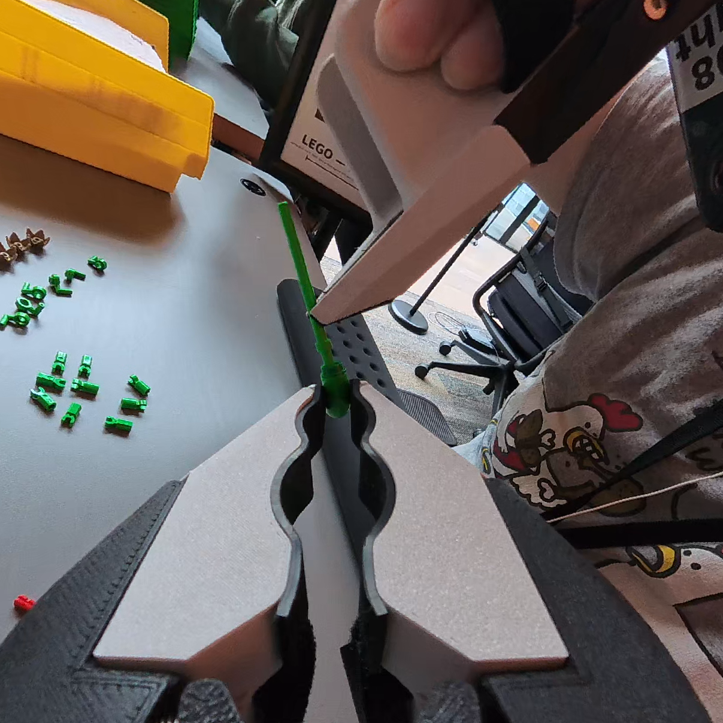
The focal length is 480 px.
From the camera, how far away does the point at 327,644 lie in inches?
9.22

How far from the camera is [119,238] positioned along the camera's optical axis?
41.0cm

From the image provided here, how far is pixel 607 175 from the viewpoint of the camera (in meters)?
0.36

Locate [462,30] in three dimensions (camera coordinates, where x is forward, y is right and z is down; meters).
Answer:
(0.129, 0.023, -0.075)

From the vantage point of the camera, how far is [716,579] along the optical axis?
0.859 ft

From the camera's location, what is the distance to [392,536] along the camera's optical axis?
0.260 feet

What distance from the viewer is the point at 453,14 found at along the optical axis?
0.12m

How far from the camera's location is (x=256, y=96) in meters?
0.95

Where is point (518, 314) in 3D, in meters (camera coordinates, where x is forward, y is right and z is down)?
(1.995, 0.613, -0.156)

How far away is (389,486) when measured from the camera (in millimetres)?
92

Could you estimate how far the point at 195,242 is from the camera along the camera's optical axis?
1.560 feet
